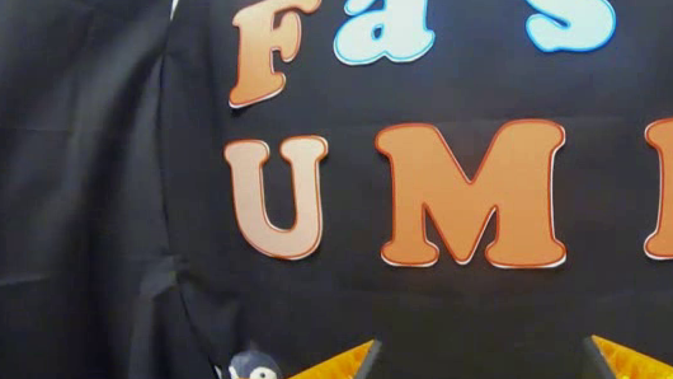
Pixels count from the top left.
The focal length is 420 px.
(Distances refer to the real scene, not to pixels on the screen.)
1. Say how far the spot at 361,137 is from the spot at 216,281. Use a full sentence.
The vector from the spot at 361,137 to the spot at 216,281 has a length of 627 millimetres.
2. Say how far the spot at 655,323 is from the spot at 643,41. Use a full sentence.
The vector from the spot at 655,323 to the spot at 643,41 has a length of 660 millimetres.
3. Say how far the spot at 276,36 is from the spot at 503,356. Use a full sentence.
The vector from the spot at 276,36 to the spot at 503,356 has a length of 1026 millimetres.
